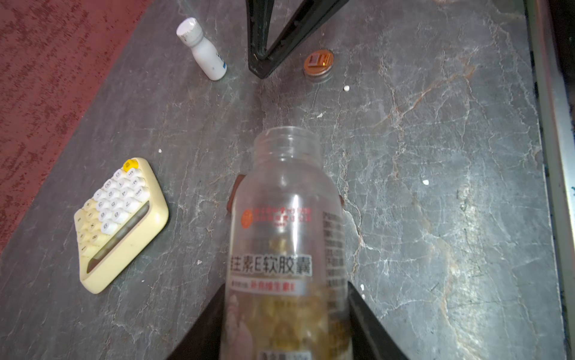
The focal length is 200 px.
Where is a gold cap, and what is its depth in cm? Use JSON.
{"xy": [318, 62], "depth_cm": 25.1}
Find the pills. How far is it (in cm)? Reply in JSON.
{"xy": [346, 89], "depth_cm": 24.1}
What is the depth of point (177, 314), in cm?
21.2
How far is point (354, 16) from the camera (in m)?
0.278
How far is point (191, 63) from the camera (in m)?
0.368
